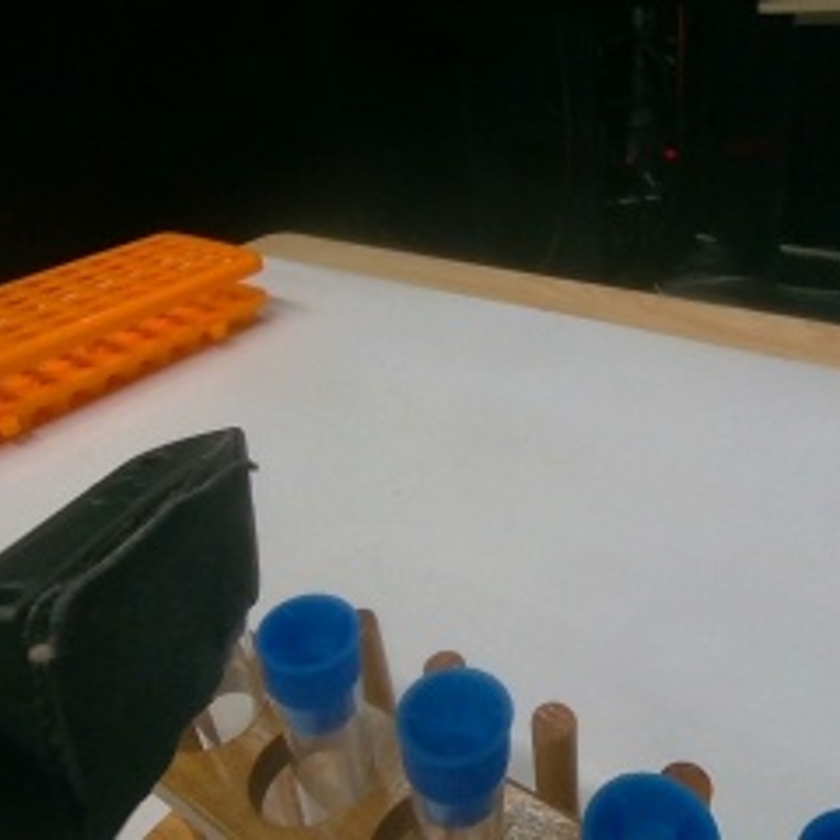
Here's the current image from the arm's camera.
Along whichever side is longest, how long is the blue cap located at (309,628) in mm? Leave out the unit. 22
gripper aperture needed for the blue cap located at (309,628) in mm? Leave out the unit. 14
